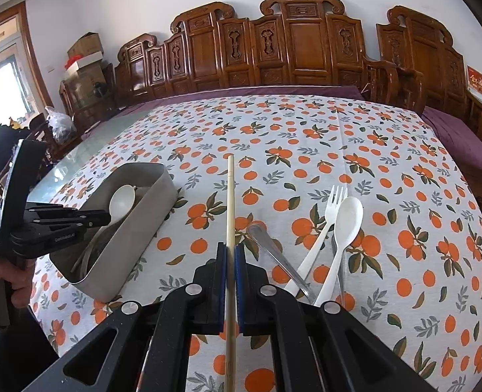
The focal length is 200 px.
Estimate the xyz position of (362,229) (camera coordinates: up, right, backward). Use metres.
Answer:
(-0.039, 0.145, -0.210)

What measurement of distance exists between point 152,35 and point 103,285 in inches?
74.31

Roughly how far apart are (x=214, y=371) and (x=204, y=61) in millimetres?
1560

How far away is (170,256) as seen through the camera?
0.227 m

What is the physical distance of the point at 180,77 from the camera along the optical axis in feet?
4.371

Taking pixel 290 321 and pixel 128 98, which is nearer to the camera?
pixel 290 321

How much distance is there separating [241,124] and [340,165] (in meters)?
0.257

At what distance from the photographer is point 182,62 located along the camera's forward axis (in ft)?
4.133

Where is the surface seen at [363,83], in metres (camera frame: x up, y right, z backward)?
(0.657, 0.723, -0.900)

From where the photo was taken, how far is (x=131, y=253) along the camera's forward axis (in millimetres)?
216

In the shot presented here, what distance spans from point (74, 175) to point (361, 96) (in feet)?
4.191

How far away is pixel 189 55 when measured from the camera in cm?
121.5

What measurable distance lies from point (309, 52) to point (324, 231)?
1199 mm

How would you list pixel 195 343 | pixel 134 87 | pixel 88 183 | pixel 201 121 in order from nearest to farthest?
pixel 195 343
pixel 88 183
pixel 201 121
pixel 134 87

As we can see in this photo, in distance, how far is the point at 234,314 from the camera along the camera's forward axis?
0.095 meters

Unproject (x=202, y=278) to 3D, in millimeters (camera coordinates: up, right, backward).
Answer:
(-38, -17, -88)

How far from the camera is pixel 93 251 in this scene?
242 mm

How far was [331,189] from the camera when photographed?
26.5 centimetres

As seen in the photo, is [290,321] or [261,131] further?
[261,131]

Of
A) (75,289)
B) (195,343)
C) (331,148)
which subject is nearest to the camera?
(195,343)

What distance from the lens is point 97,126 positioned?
1316 millimetres

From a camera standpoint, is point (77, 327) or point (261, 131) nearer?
point (77, 327)

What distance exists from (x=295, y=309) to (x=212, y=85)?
1481 mm
